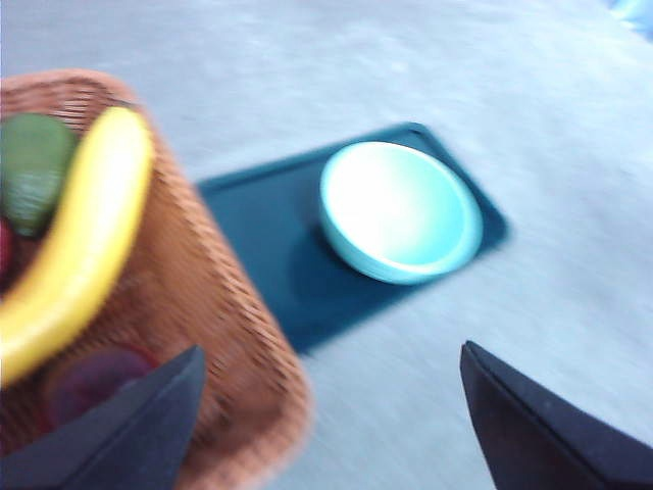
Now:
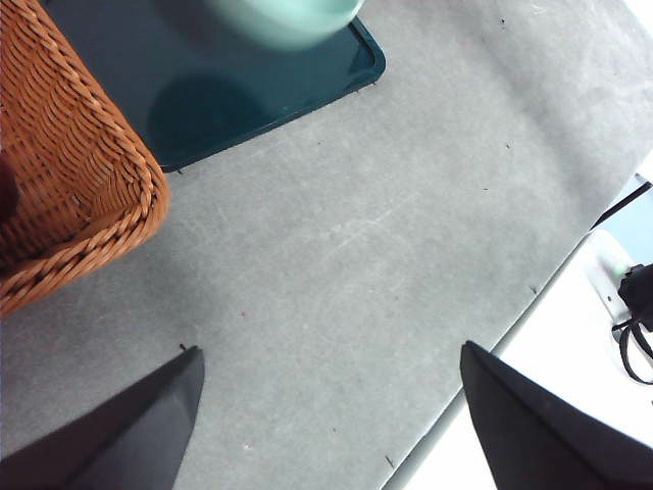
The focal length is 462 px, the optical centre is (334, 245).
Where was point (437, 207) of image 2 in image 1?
[581, 388]
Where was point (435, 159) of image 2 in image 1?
[572, 330]
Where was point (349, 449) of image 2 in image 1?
out of view
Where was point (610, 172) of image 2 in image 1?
out of view
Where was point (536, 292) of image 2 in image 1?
out of view
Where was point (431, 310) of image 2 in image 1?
out of view
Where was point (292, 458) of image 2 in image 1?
out of view
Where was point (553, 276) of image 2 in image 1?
out of view
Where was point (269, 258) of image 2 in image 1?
[401, 456]
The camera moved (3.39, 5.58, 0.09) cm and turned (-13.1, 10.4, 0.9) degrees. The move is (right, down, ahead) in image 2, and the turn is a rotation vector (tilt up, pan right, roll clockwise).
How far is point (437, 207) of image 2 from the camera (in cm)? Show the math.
Same point in image 1: (581, 388)
Lens distortion: small
Corrected for the turn = (581, 388) rotated by (13.1, -10.4, -0.9) degrees = (475, 269)
Disparity in y = 269 - 207 = 62 px
Pixels from centre = 269 - 245 = 24 px
Depth = (focal length × move down - pixels from centre × move ahead) / disparity = (462 × 5.58 - 24 × 0.09) / 62 = (2577.96 - 2.16) / 62 = 2575.8 / 62 = 41.5 cm
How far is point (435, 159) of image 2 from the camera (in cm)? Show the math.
Same point in image 1: (572, 330)
Lens distortion: small
Corrected for the turn = (572, 330) rotated by (13.1, -10.4, -0.9) degrees = (472, 218)
Disparity in y = 218 - 159 = 59 px
Pixels from centre = 218 - 245 = -27 px
Depth = (focal length × move down - pixels from centre × move ahead) / disparity = (462 × 5.58 - (-27) × 0.09) / 59 = (2577.96 - (-2.43)) / 59 = 2580.39 / 59 = 43.7 cm
